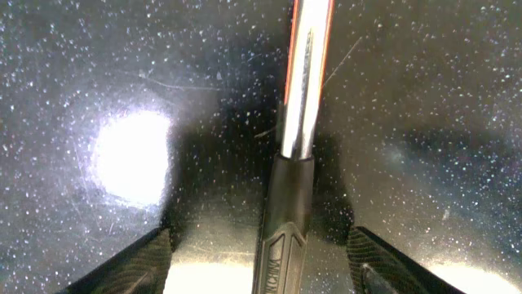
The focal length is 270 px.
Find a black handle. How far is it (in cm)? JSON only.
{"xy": [289, 204], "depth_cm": 8.7}
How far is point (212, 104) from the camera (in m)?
0.086
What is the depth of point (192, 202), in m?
0.094
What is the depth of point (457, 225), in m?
0.100
